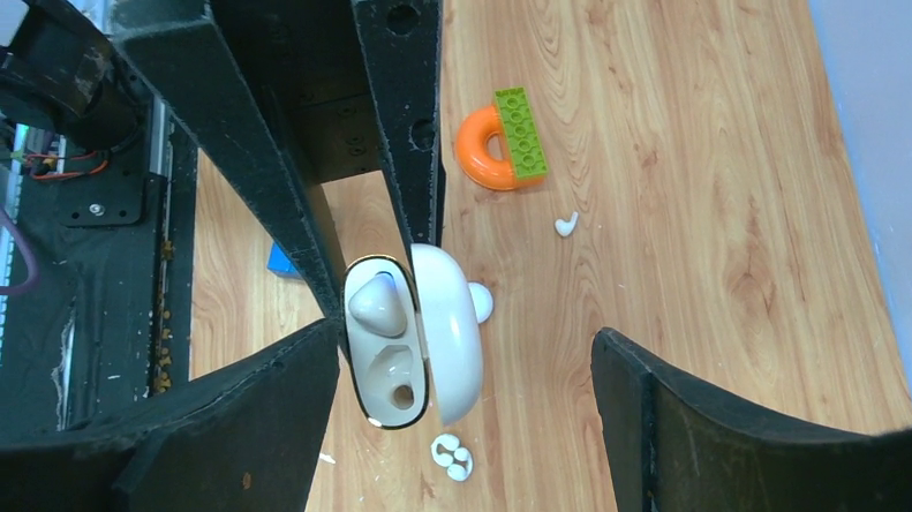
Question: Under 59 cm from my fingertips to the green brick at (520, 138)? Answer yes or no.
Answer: yes

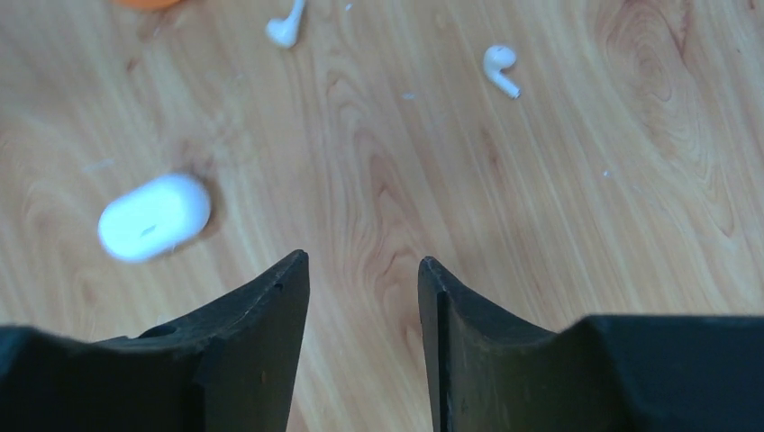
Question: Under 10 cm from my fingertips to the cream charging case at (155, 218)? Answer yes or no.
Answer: no

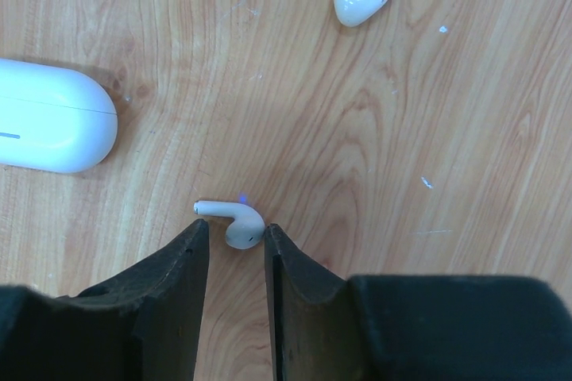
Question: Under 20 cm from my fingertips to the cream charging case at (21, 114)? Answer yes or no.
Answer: yes

